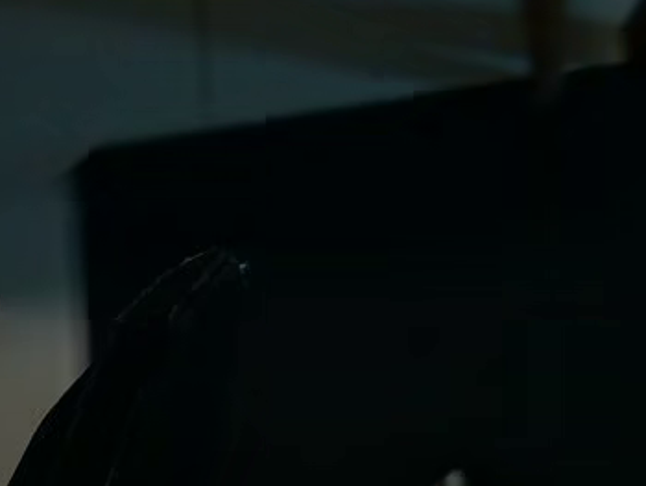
closer to camera: the point at (440, 473) or the point at (202, 85)?
a. the point at (202, 85) b. the point at (440, 473)
b
Depth to the point at (157, 387), please.
a. 82 mm b. 40 mm
a
What's the distance to the point at (436, 84) from the camera position?
a. 739 mm b. 348 mm c. 163 mm d. 1572 mm
a
Report the depth value at the point at (82, 337).
a. 749 mm b. 1764 mm c. 1150 mm
a
Say the depth of the point at (528, 89).
a. 1504 mm b. 721 mm c. 3140 mm
b
How far off is the point at (67, 311) from whoever took this picture?
a. 158 mm b. 758 mm c. 346 mm d. 72 mm
b
